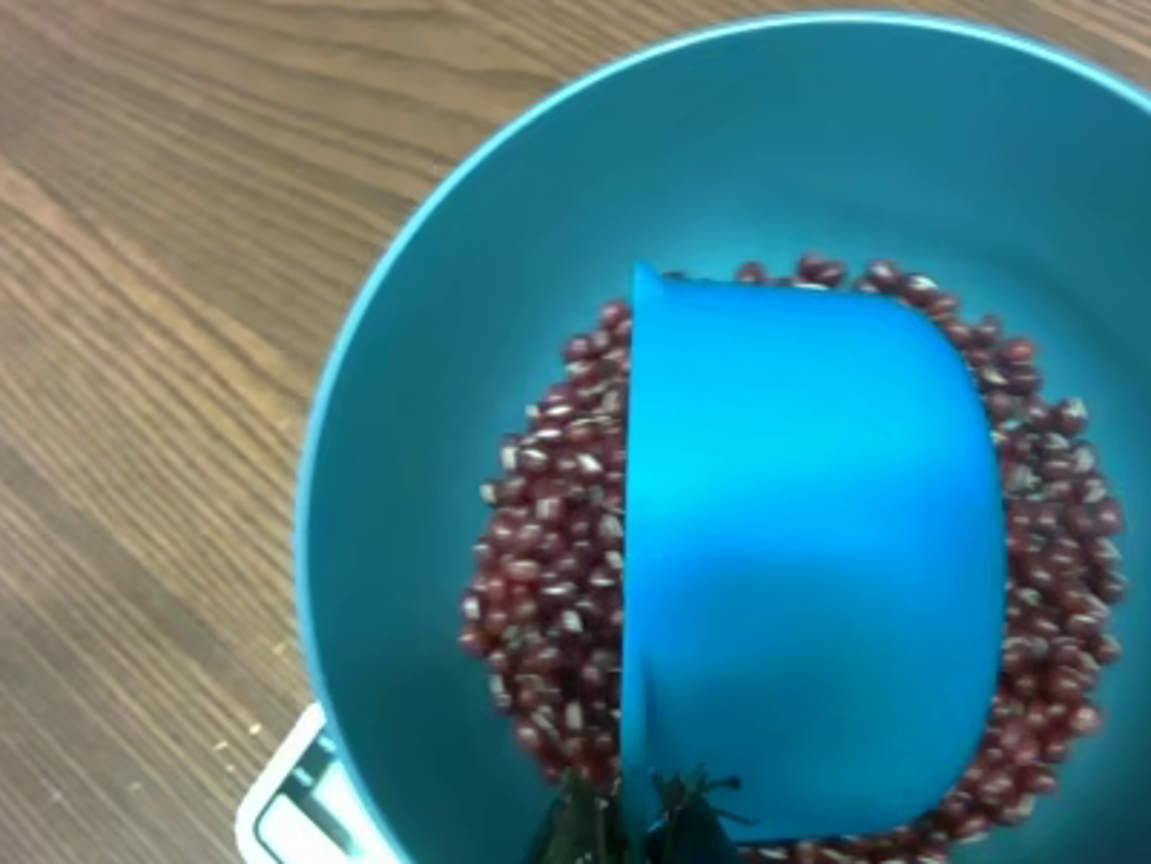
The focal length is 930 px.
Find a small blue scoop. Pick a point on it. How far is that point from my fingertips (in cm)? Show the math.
Where the fingertips would meet: at (653, 836), depth ≈ 9.5 cm
Small blue scoop: at (813, 489), depth ≈ 10.6 cm
Forward = object depth - fingertip depth = 10.6 - 9.5 = 1.1 cm
Right of the fingertips ≈ 1.8 cm
Down from the fingertips ≈ -3.5 cm
Total distance = √(forward² + right² + down²) = √(1.1² + 1.8² + (-3.5)²) = 4.1 cm
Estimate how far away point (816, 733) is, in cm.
10.9
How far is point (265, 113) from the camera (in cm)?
29.7
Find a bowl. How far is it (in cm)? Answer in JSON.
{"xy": [856, 136], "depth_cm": 17.8}
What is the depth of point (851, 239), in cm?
20.2
